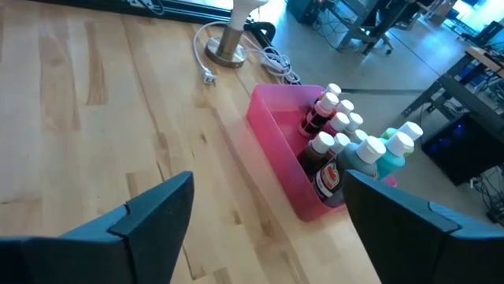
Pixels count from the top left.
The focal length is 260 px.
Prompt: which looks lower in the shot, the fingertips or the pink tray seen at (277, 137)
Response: The fingertips

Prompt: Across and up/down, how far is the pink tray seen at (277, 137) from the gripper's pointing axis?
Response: Right 1.3 in / down 3.4 in

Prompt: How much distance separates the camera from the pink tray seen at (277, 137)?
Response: 16.3 in

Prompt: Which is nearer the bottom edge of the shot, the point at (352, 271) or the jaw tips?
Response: The point at (352, 271)

